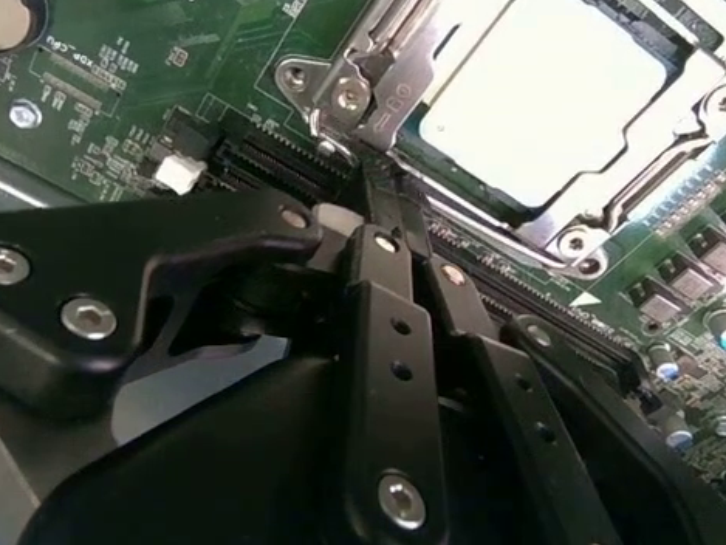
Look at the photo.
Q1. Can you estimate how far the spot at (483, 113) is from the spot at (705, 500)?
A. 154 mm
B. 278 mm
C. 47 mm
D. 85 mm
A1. D

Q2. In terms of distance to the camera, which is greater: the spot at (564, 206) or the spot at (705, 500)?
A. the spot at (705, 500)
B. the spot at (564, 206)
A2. B

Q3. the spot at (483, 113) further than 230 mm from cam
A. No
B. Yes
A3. A

